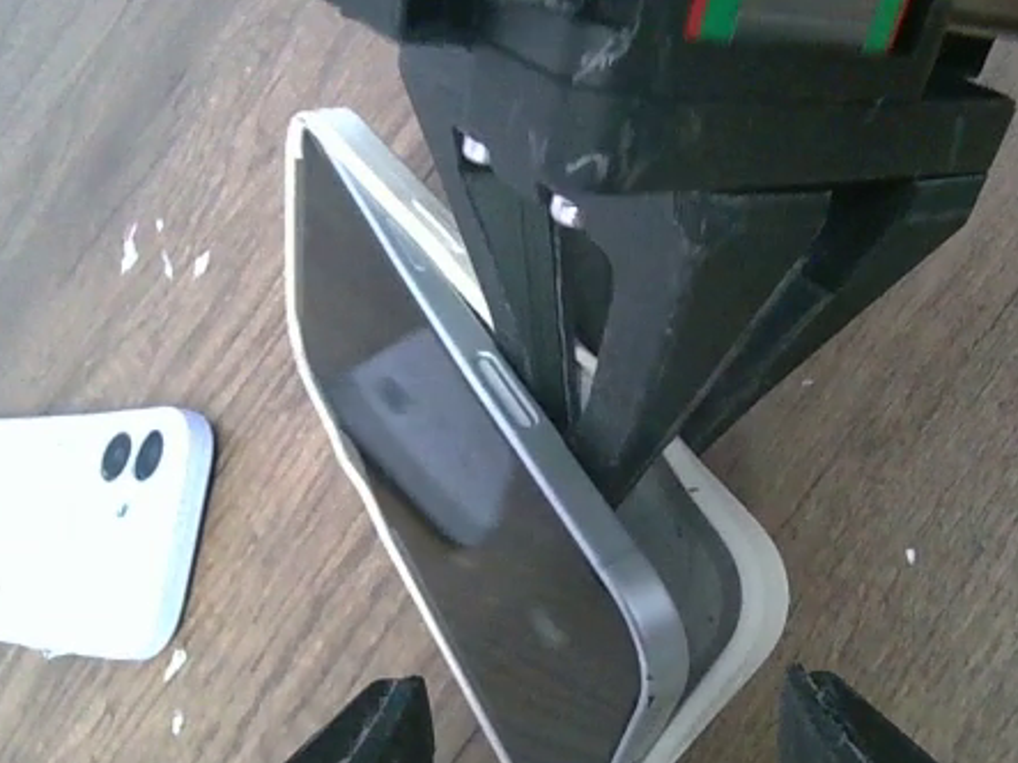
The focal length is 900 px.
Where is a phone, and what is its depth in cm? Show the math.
Location: (51, 532)
Edges: (28, 647), (71, 417)
Span in the image = sqrt((71 - 28)^2 + (647 - 417)^2) = 234 px
True span ≈ 7.5 cm
Depth = focal length * true span / span in the image = 900 * 7.5 / 234 = 28.8 cm
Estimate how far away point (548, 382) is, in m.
0.145
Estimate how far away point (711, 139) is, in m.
0.081
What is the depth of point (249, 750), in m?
0.238
